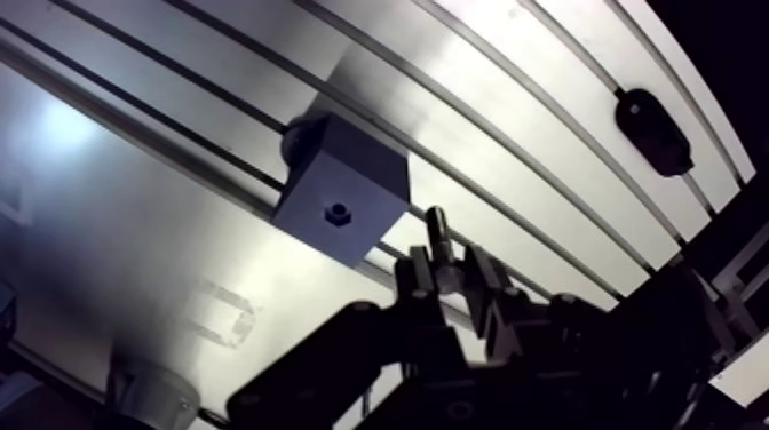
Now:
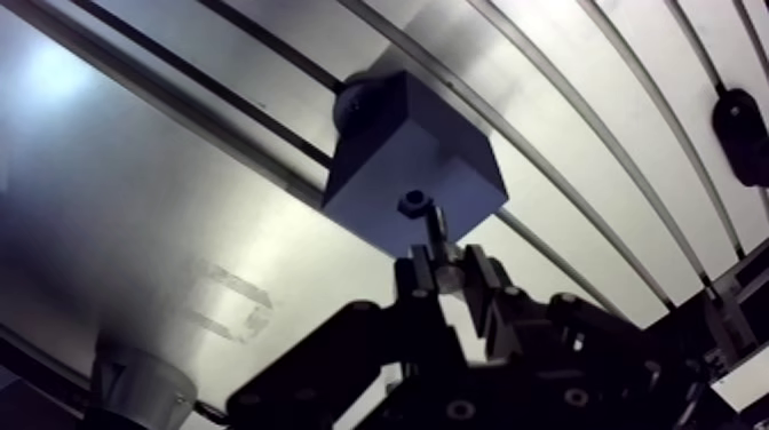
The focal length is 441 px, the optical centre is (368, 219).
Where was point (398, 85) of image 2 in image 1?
[325, 124]
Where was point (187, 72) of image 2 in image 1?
[170, 125]
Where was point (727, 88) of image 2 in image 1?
[625, 90]
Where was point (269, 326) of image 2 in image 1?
[253, 330]
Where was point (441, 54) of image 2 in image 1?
[360, 97]
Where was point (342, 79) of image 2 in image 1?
[286, 123]
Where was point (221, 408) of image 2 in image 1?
[223, 414]
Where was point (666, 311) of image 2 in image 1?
[616, 302]
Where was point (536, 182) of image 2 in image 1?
[456, 192]
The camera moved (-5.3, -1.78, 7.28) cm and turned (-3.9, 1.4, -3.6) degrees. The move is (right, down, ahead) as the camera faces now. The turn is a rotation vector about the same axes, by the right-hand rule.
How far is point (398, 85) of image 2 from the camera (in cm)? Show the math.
Match in image 1: (325, 124)
Lens distortion: small
Without the rotation = (325, 124) rotated by (3.9, -1.4, 3.6) degrees = (320, 89)
Shift in x = 320 − 398 = -78 px
Pixels from centre = 320 − 368 = -48 px
Depth = (focal length × move right − pixels from centre × move ahead) / shift = (441 × (-5.3) − (-48) × 7.28) / (-78) = (-2337.3 − (-349.44)) / (-78) = -1987.86 / (-78) = 25.5 cm
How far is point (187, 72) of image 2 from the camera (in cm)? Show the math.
Match in image 1: (170, 125)
Lens distortion: too large to triangulate
Estimated depth ≈ 26.7 cm
